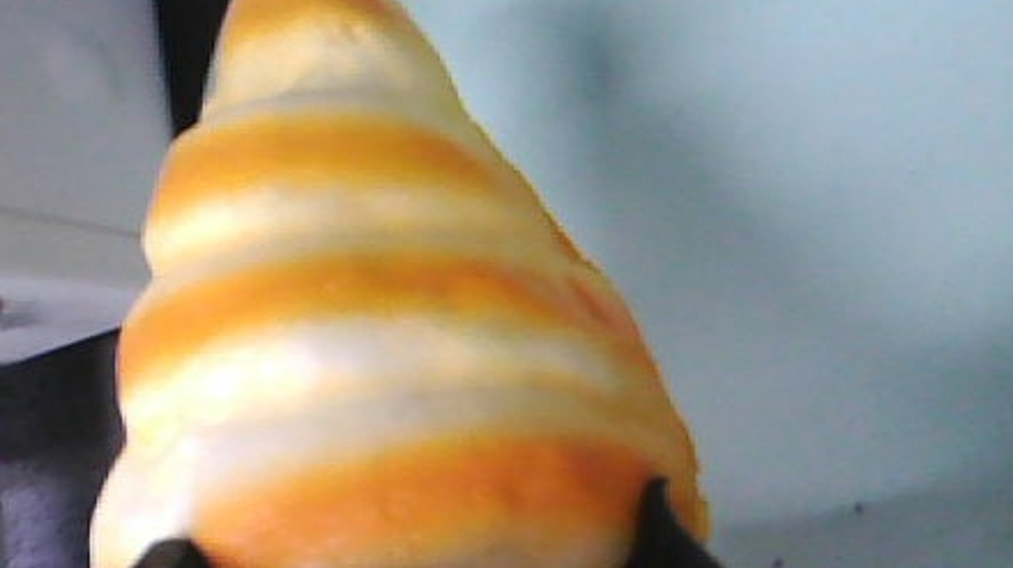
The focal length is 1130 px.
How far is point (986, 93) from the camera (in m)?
0.18
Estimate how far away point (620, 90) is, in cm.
21.9
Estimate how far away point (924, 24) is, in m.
0.19
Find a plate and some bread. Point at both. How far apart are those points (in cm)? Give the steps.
Plate: pixel (800, 37), depth ≈ 20.0 cm
Bread: pixel (394, 403), depth ≈ 10.1 cm
Difference across the image ≈ 9.1 cm
Depth difference = 20.0 − 10.1 = 9.9 cm
Total distance = √(difference across the image² + depth difference²) = √(9.1² + 9.9²) = 13.4 cm
